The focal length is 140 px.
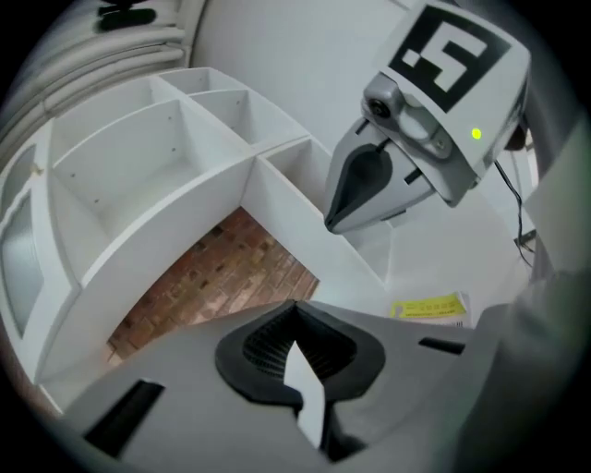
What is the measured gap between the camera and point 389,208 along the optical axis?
0.296 ft

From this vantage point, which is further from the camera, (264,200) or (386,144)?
(264,200)

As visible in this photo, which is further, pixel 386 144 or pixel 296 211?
pixel 296 211

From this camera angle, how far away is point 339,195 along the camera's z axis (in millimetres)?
131

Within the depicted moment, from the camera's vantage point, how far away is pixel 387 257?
1.471 ft

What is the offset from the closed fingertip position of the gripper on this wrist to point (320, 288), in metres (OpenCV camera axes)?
(0.102, 0.172, 0.457)

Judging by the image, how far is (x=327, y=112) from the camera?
0.370 meters

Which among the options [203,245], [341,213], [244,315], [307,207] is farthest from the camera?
[203,245]

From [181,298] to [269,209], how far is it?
413 millimetres

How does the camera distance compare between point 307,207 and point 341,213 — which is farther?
point 307,207

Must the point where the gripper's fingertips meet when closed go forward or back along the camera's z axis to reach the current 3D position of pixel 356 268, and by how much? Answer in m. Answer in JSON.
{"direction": "forward", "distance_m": 0.272}

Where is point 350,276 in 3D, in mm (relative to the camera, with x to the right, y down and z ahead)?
(179, 132, 422)

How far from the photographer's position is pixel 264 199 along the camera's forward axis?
39.3cm

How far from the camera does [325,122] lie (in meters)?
0.396

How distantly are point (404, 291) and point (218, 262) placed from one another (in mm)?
603

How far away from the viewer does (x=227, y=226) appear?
519mm

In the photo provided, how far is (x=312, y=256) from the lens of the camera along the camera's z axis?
47.4cm

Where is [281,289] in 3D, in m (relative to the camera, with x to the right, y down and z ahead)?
(-0.056, 0.218, 0.542)

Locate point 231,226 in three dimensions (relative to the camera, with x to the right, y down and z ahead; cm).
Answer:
(-25.4, -3.6, 52.6)

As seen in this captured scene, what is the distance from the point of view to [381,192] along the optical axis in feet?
0.306

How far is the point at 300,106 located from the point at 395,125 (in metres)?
0.497

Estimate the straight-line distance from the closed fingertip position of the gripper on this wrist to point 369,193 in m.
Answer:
0.103

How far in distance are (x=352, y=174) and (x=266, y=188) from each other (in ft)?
0.902

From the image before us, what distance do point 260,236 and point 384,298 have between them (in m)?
0.506

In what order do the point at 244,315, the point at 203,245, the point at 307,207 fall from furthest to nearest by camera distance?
the point at 203,245 → the point at 307,207 → the point at 244,315

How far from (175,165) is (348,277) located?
0.733m

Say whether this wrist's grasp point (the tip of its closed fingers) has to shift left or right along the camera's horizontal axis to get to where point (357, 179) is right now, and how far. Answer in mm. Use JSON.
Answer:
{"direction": "right", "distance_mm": 56}
